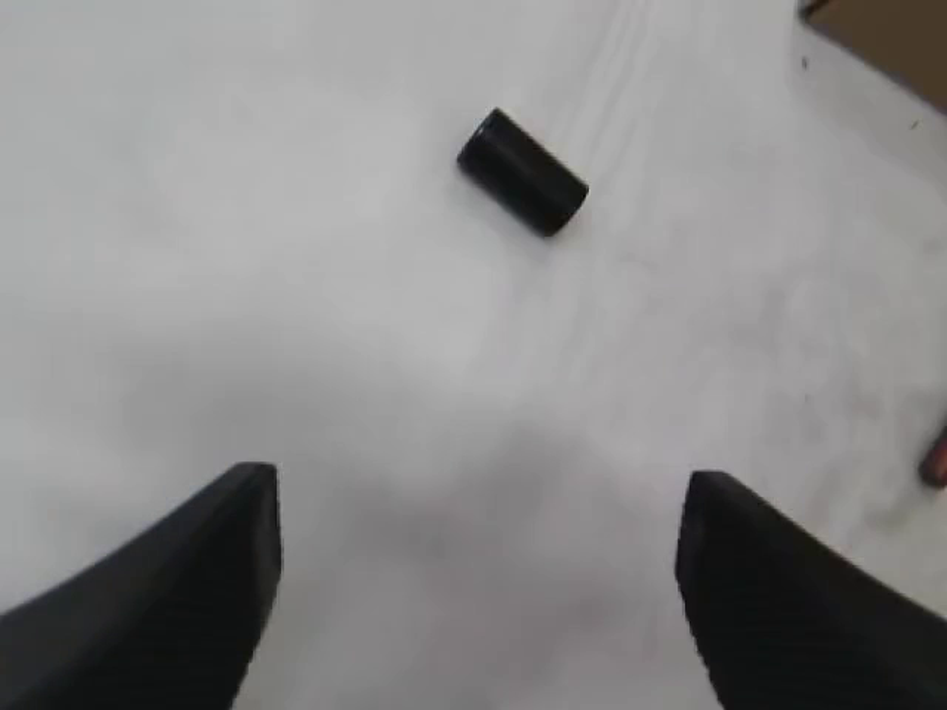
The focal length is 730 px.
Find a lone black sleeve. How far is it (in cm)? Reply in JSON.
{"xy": [521, 173], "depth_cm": 19.4}
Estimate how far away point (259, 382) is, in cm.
17.8
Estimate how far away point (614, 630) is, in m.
0.201
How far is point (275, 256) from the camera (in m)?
0.183
